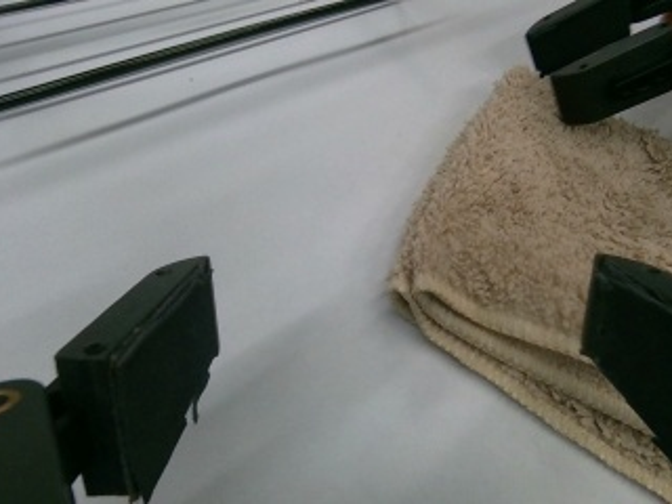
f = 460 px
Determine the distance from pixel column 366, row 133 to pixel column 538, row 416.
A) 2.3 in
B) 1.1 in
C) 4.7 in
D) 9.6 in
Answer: C
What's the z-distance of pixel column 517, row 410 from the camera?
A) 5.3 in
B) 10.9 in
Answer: A
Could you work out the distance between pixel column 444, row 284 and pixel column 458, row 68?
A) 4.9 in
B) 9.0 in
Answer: A
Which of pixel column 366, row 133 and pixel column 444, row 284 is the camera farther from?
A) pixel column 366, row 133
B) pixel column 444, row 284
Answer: A
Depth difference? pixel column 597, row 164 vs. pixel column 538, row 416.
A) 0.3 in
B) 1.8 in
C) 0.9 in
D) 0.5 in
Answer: B
